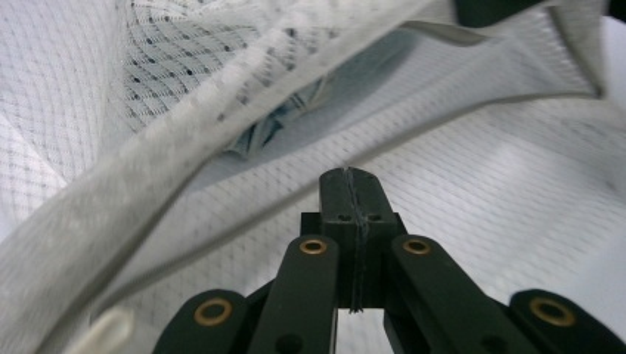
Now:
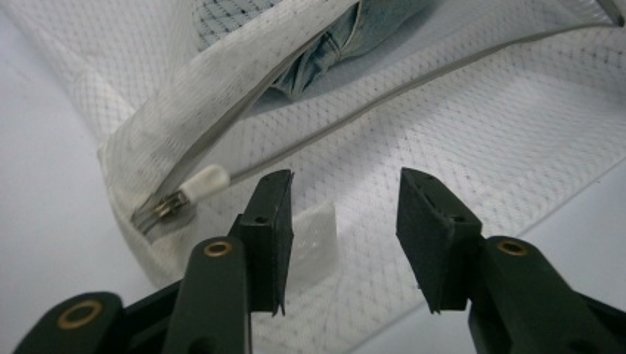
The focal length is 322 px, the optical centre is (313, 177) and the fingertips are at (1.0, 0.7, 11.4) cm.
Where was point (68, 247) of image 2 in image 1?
out of view
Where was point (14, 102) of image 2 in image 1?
out of view
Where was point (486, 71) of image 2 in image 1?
[464, 132]
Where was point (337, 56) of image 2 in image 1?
[302, 112]
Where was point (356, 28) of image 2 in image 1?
[325, 83]
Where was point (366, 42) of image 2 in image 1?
[337, 92]
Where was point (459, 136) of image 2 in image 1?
[433, 217]
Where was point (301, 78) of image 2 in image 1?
[259, 137]
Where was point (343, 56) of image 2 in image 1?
[309, 109]
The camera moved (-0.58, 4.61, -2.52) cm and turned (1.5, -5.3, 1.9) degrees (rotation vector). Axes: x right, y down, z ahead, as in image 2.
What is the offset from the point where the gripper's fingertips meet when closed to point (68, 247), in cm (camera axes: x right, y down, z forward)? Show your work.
In image 1: out of view, so can't triangulate
Depth by eye ≈ 16.1 cm
Right of the camera = (x - centre x) * depth / focal length = (68 - 313) * 16.1 / 322 = -12.3 cm
Down from the camera = (y - centre y) * depth / focal length = (247 - 177) * 16.1 / 322 = 3.5 cm
Offset = (right, down, depth) - fingertips = (-12.3, 3.5, 16.1) - (1.0, 0.7, 11.4) = (-13.3, 2.8, 4.7) cm
Between the fingers? no
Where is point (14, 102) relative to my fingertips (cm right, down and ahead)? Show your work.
In image 1: out of view, so can't triangulate
Depth by eye ≈ 21.7 cm
Right of the camera ≈ -20.4 cm
Down from the camera ≈ -5.1 cm
Offset = (right, down, depth) - fingertips = (-20.4, -5.1, 21.7) - (1.0, 0.7, 11.4) = (-21.4, -5.8, 10.3) cm
Between the fingers? no
